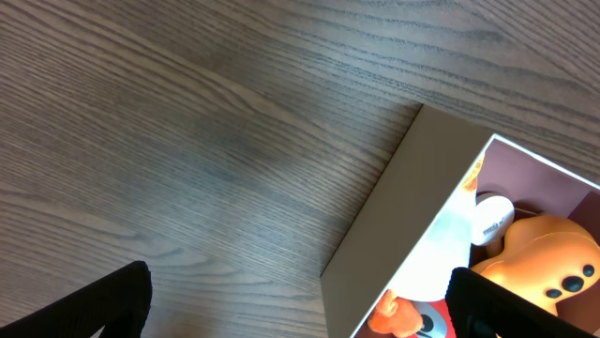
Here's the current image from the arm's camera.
I want to know the distance between the gripper fingertips and the orange toy near (545, 267). Use millimeters. -> 235 millimetres
How far does the hand have to reach forward to get level with the box near (444, 144), in millimeters? -> 112 millimetres
What's the left-right and up-down distance between where the gripper is pointing and the box near (444, 144), in millimeters? -> right by 93 millimetres, then up by 1 millimetre
